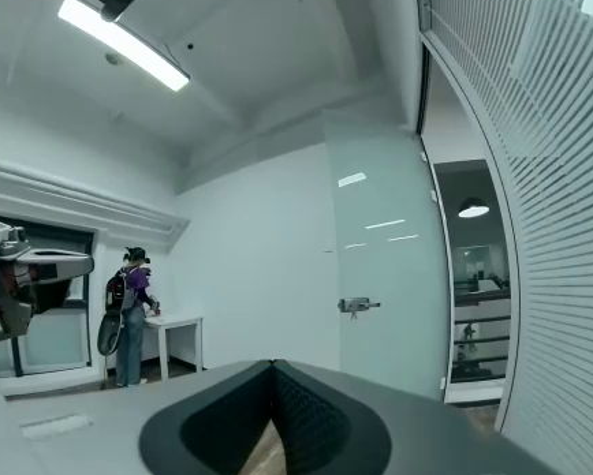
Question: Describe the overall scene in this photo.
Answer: A wide-angle view shows a mostly white room with a bright strip light on the ceiling and a frosted glass door on the right. On the left, a person in a purple top and jeans stands at a small white table near a dark-framed window. Dark gripper fingers are visible at the bottom of the view.

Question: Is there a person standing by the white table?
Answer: Yes, a person is standing beside the white table.

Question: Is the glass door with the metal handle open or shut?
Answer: Open

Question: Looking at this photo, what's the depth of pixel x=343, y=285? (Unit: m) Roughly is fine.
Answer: Approximately 1.1 m.

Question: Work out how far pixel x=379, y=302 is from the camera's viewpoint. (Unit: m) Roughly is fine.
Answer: Approximately 1.1 m.

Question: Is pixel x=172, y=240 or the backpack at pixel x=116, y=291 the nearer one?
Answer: The backpack at pixel x=116, y=291.

